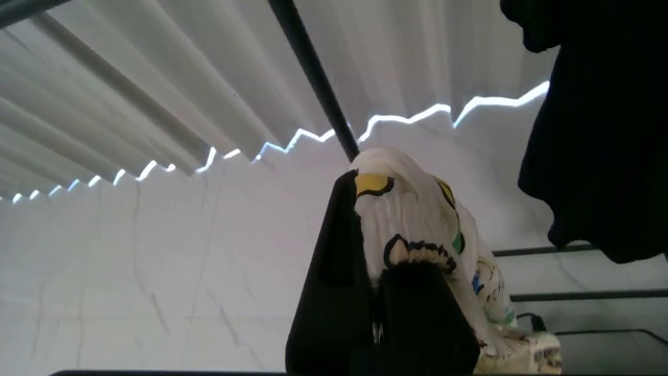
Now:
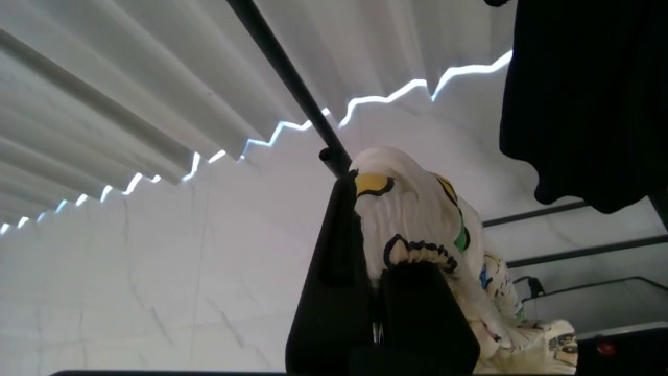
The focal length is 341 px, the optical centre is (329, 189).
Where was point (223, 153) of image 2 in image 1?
[238, 151]
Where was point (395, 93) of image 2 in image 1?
[417, 115]
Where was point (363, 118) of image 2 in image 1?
[383, 136]
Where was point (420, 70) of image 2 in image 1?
[445, 95]
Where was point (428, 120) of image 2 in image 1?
[447, 144]
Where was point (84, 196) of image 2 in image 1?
[97, 178]
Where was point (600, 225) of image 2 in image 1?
[609, 271]
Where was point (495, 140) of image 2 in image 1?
[514, 174]
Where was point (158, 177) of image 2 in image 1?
[172, 166]
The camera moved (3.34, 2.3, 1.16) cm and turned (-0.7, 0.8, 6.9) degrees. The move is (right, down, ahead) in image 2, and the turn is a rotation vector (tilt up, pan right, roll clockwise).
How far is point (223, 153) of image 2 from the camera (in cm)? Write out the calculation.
Match in image 1: (238, 151)
Lens distortion: small
Corrected for the turn = (238, 151) rotated by (0.7, -0.8, -6.9) degrees = (229, 158)
Shift in x = 229 - 223 = 6 px, too small to triangulate
Depth: about 161.7 cm
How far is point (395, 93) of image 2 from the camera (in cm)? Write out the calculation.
Match in image 1: (417, 115)
Lens distortion: small
Corrected for the turn = (417, 115) rotated by (0.7, -0.8, -6.9) degrees = (402, 101)
Shift in y = 101 - 93 = 8 px, too small to triangulate
Depth: about 142.1 cm
